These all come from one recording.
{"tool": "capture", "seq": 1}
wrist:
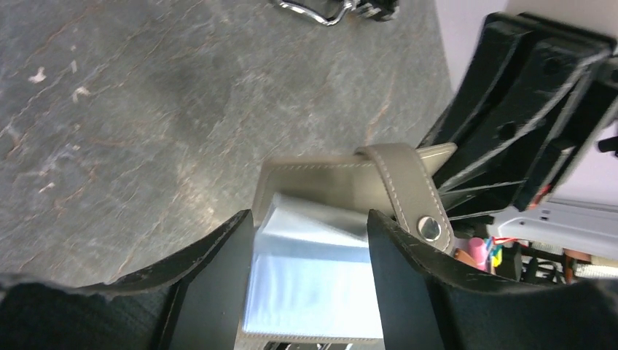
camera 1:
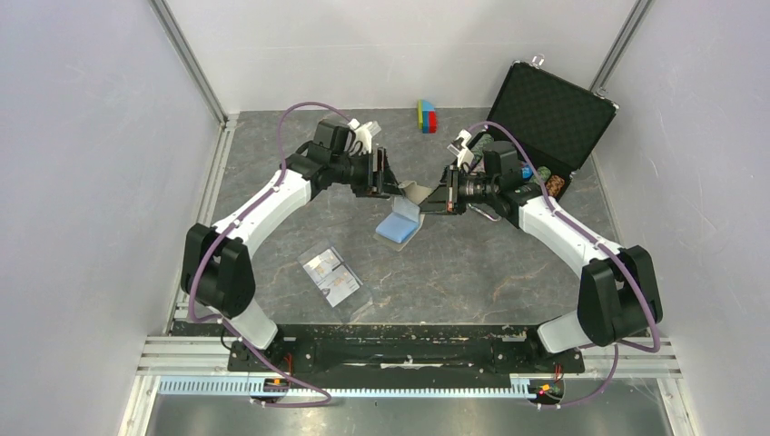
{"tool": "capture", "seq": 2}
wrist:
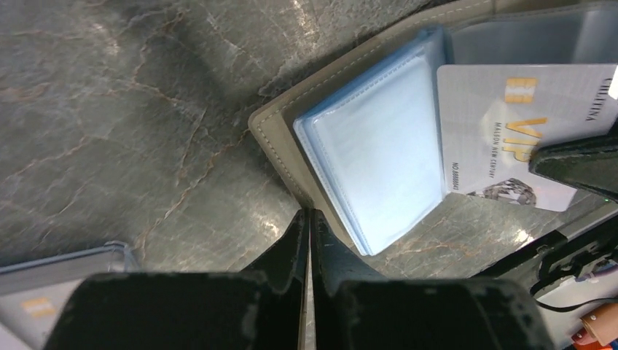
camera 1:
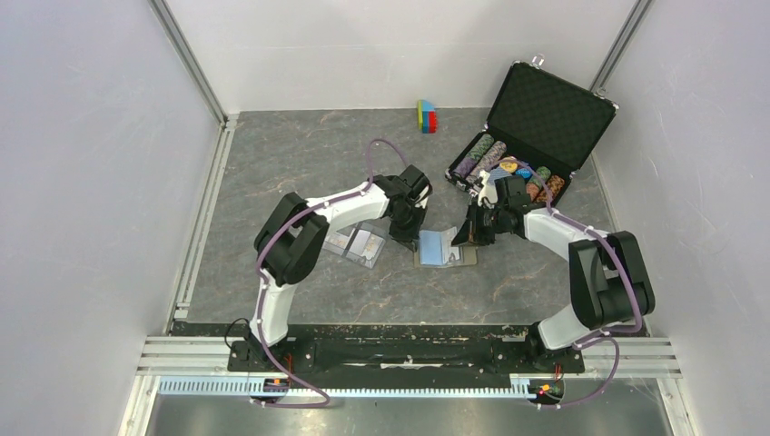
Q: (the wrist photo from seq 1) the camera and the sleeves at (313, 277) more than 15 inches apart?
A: No.
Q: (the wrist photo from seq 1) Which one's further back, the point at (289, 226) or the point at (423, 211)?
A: point at (289, 226)
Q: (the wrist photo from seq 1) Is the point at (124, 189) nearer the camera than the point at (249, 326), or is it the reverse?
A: point at (249, 326)
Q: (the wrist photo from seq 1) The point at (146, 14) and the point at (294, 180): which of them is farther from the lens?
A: point at (146, 14)
